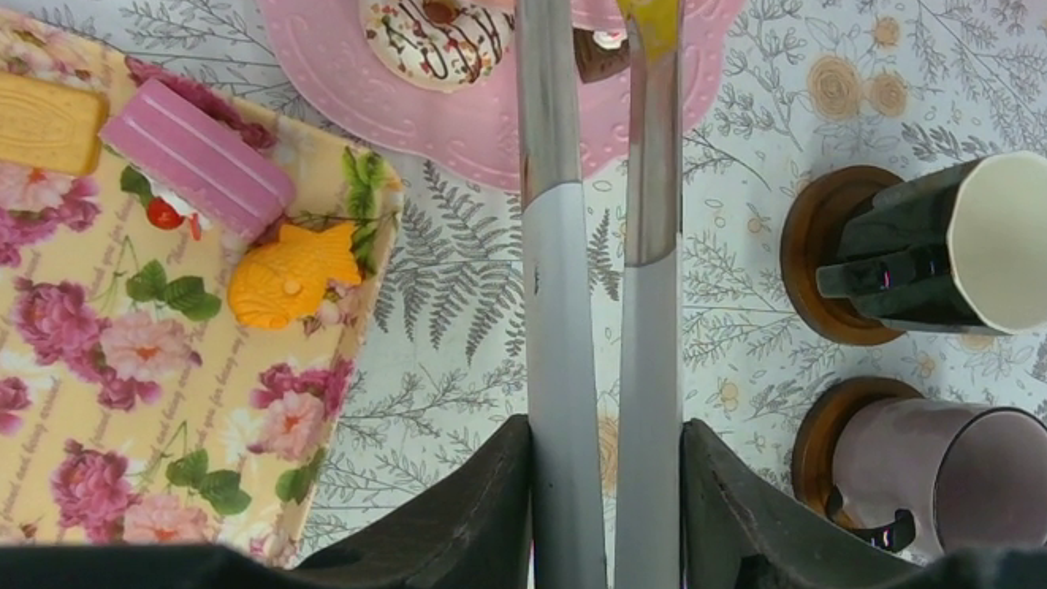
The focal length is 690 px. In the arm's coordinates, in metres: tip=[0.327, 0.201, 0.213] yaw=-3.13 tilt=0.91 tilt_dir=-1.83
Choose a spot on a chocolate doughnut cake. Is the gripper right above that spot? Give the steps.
Chocolate doughnut cake: at (437, 24)
Spot straight below the gripper: (608, 435)
Error right in the image ≈ -0.023 m
Error up in the image ≈ 0.162 m
Image right, in the arm's axes = (cos(yaw), sin(yaw)) = (cos(-3.13), sin(-3.13)) = (-1.000, -0.012)
Image up, in the arm's axes = (-sin(yaw), cos(yaw)) = (0.012, -1.000)
Move = error right × image right + error up × image up = -0.023 × (-1.000, -0.012) + 0.162 × (0.012, -1.000) = (0.025, -0.162) m
Target = tip + move = (0.327, 0.201) + (0.025, -0.162) = (0.352, 0.039) m
Length of the move = √(0.025² + (-0.162)²) = 0.164 m
Lined up (within 0.02 m)? 0.164 ≥ 0.02, so no
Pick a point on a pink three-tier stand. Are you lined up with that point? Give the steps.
Pink three-tier stand: at (330, 27)
Spot straight below the gripper: (608, 435)
Error right in the image ≈ -0.069 m
Error up in the image ≈ 0.166 m
Image right, in the arm's axes = (cos(yaw), sin(yaw)) = (cos(-3.13), sin(-3.13)) = (-1.000, -0.012)
Image up, in the arm's axes = (-sin(yaw), cos(yaw)) = (0.012, -1.000)
Move = error right × image right + error up × image up = -0.069 × (-1.000, -0.012) + 0.166 × (0.012, -1.000) = (0.071, -0.165) m
Target = tip + move = (0.327, 0.201) + (0.071, -0.165) = (0.398, 0.036) m
Length of the move = √(0.071² + (-0.165)²) = 0.180 m
Lined up (within 0.02 m)? 0.180 ≥ 0.02, so no
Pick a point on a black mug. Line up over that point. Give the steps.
Black mug: at (948, 249)
Spot straight below the gripper: (608, 435)
Error right in the image ≈ 0.186 m
Error up in the image ≈ 0.061 m
Image right, in the arm's axes = (cos(yaw), sin(yaw)) = (cos(-3.13), sin(-3.13)) = (-1.000, -0.012)
Image up, in the arm's axes = (-sin(yaw), cos(yaw)) = (0.012, -1.000)
Move = error right × image right + error up × image up = 0.186 × (-1.000, -0.012) + 0.061 × (0.012, -1.000) = (-0.185, -0.063) m
Target = tip + move = (0.327, 0.201) + (-0.185, -0.063) = (0.142, 0.138) m
Length of the move = √((-0.185)² + (-0.063)²) = 0.195 m
Lined up already (within 0.02 m)? 0.195 ≥ 0.02, so no
